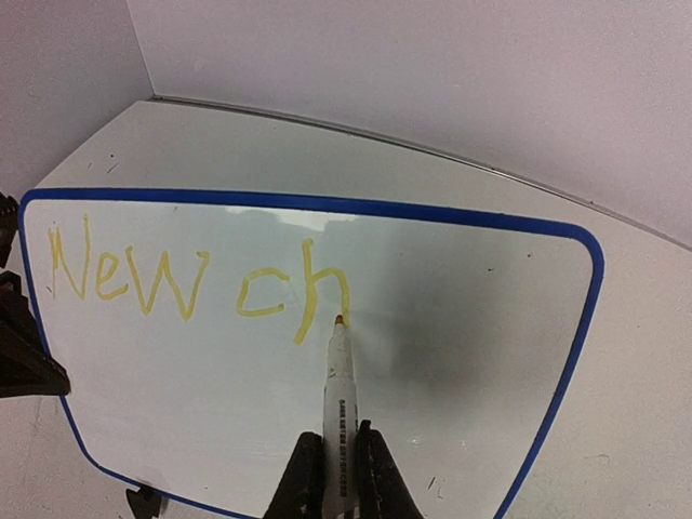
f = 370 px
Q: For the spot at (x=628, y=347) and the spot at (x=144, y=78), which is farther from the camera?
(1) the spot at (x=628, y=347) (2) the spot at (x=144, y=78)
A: (2) the spot at (x=144, y=78)
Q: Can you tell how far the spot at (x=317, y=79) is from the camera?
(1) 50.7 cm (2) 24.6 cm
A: (1) 50.7 cm
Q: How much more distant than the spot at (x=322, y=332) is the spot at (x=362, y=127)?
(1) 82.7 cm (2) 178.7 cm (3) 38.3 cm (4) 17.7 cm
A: (3) 38.3 cm
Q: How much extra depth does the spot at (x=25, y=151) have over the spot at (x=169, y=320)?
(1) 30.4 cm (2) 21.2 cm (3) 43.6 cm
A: (1) 30.4 cm
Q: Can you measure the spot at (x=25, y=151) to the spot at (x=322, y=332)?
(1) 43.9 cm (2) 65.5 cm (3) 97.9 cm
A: (2) 65.5 cm
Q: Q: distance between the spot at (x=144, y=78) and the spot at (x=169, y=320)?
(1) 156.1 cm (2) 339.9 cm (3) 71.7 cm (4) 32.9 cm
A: (3) 71.7 cm
